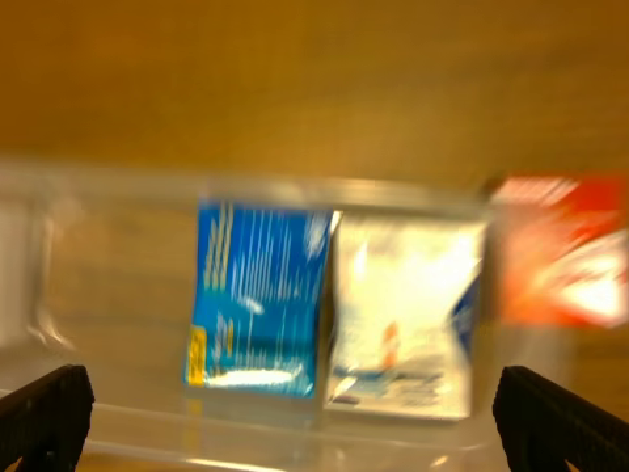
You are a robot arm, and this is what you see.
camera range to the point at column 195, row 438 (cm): 29
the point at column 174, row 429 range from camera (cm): 29
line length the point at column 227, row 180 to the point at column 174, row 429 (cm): 18
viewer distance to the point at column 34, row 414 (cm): 7
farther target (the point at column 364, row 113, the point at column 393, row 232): point at column 364, row 113
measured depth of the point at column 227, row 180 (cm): 29
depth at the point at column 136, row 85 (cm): 29
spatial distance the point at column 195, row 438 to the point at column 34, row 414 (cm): 24
